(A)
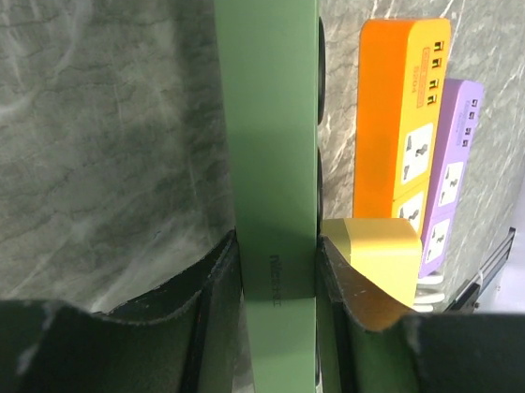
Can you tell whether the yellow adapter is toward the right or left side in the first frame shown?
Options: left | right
right
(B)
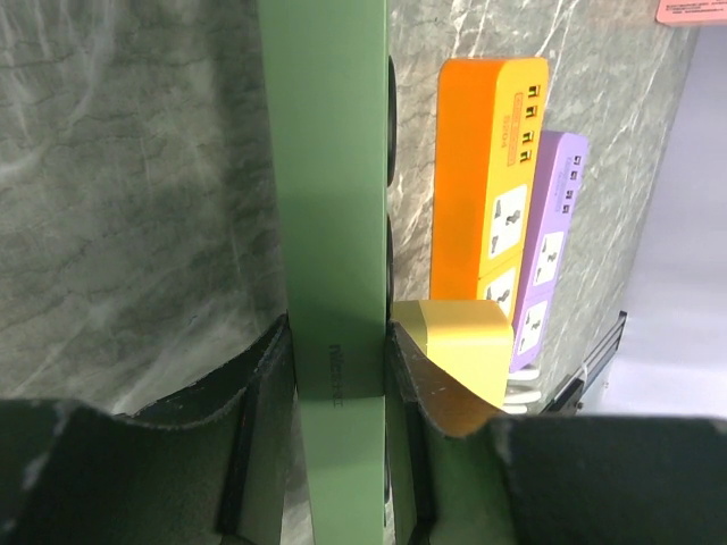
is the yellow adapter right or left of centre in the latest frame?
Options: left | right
right
